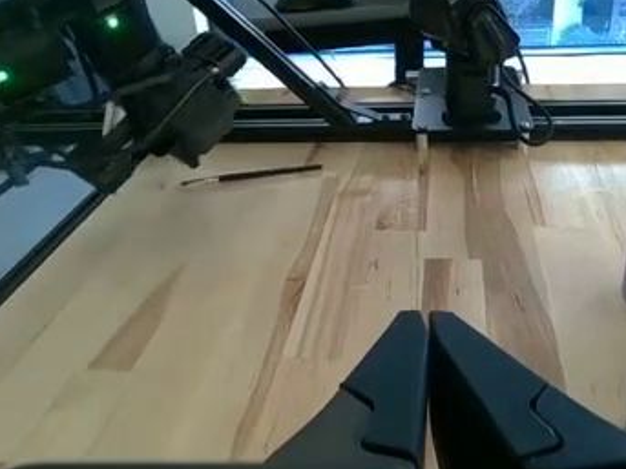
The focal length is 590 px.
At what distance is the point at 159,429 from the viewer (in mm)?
349

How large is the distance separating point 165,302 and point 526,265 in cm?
27.1

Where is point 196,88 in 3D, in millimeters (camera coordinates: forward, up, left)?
(494, 119, 93)

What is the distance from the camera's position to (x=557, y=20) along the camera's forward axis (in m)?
3.12

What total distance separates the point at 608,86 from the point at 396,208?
1.258ft

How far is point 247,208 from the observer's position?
55.3 centimetres

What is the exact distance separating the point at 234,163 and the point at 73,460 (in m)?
0.36

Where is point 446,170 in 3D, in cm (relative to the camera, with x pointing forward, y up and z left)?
(57.5, 6.3, -13.2)

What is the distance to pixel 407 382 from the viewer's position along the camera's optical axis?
0.07 meters

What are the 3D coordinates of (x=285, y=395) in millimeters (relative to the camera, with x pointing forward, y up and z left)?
(358, -96, 15)

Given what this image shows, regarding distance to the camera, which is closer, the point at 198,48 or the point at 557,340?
the point at 557,340

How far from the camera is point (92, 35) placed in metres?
0.44

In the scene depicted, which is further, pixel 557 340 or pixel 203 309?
pixel 203 309

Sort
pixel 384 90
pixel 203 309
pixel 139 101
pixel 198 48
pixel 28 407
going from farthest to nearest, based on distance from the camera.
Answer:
1. pixel 384 90
2. pixel 198 48
3. pixel 139 101
4. pixel 203 309
5. pixel 28 407

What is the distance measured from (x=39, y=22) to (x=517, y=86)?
0.48m

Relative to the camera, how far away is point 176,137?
51.1cm

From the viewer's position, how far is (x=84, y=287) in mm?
478

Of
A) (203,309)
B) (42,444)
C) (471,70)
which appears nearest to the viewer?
(42,444)

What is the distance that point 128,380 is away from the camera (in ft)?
1.27

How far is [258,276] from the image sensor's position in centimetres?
46.3

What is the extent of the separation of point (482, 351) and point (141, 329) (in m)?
0.38

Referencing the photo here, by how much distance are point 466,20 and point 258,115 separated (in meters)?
0.27

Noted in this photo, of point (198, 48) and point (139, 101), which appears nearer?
point (139, 101)
